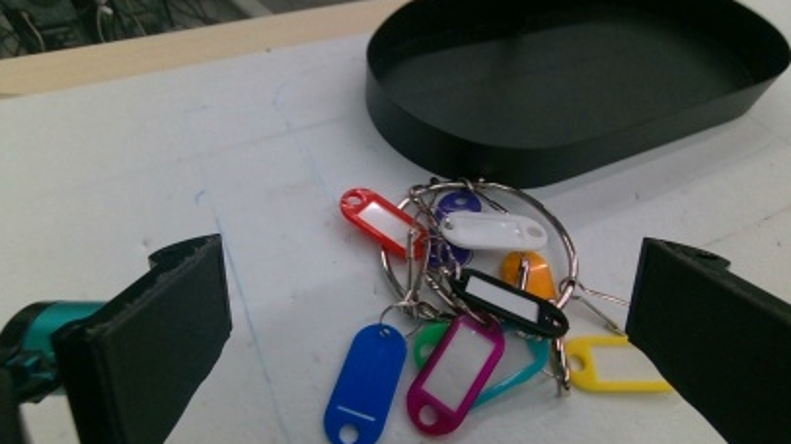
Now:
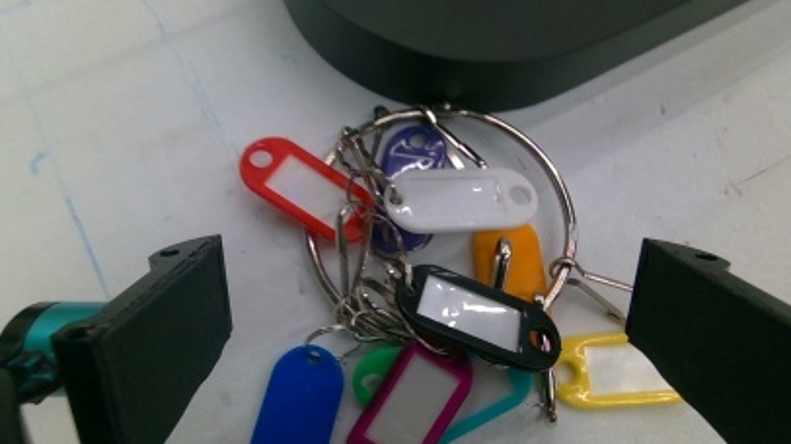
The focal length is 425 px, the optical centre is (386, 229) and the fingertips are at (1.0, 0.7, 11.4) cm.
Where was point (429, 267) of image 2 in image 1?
[472, 270]
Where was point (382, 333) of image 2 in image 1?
[436, 316]
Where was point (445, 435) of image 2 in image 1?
[483, 395]
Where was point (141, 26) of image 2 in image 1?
[275, 123]
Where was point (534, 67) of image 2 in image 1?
[542, 154]
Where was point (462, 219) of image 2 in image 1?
[494, 241]
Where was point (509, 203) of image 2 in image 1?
[527, 235]
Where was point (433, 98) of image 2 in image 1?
[471, 174]
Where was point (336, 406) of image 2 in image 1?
[400, 366]
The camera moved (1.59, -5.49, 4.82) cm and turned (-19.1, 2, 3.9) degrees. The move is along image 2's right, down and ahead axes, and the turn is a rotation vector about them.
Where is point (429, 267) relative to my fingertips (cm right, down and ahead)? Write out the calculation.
Same point in image 1: (472, 270)
Lens distortion: small
With the camera's turn undone = (472, 270) rotated by (19.1, -2, -3.9) degrees = (456, 121)
Disparity in y = 121 - 267 = -146 px
Pixels from centre = 121 - 229 = -108 px
Depth = (focal length × move down - pixels from centre × move ahead) / disparity = (425 × (-5.49) - (-108) × 4.82) / (-146) = (-2333.25 - (-520.56)) / (-146) = -1812.69 / (-146) = 12.4 cm
Right of the camera = (x - centre x) × depth / focal length = (429 - 386) × 12.4 / 425 = 1.3 cm
Down from the camera = (y - centre y) × depth / focal length = (267 - 229) × 12.4 / 425 = 1.1 cm
Offset = (right, down, depth) - fingertips = (1.3, 1.1, 12.4) - (1.0, 0.7, 11.4) = (0.3, 0.4, 1.0) cm
Between the fingers? maybe
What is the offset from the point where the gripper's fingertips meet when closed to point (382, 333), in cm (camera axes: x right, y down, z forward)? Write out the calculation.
Same point in image 1: (436, 316)
Lens distortion: small
With the camera's turn undone = (436, 316) rotated by (19.1, -2, -3.9) degrees = (421, 170)
Disparity in y = 170 - 333 = -163 px
Pixels from centre = 170 - 229 = -59 px
Depth = (focal length × move down - pixels from centre × move ahead) / disparity = (425 × (-5.49) - (-59) × 4.82) / (-163) = (-2333.25 - (-284.38)) / (-163) = -2048.87 / (-163) = 12.6 cm
Right of the camera = (x - centre x) × depth / focal length = (382 - 386) × 12.6 / 425 = -0.1 cm
Down from the camera = (y - centre y) × depth / focal length = (333 - 229) × 12.6 / 425 = 3.1 cm
Offset = (right, down, depth) - fingertips = (-0.1, 3.1, 12.6) - (1.0, 0.7, 11.4) = (-1.1, 2.4, 1.2) cm
Between the fingers? no
